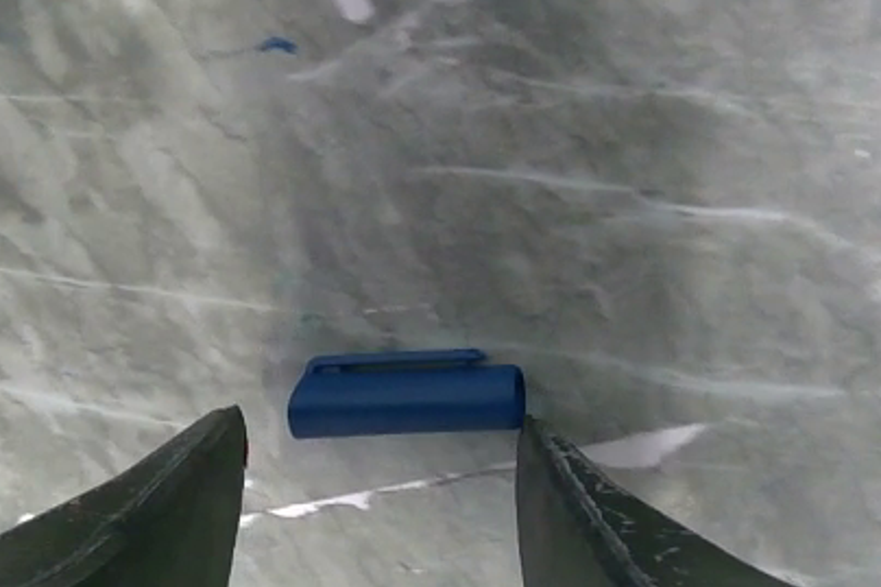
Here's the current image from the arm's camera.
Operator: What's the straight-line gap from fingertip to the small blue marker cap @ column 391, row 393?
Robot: Measured from the fingertips, the small blue marker cap @ column 391, row 393 is 0.8 cm away.
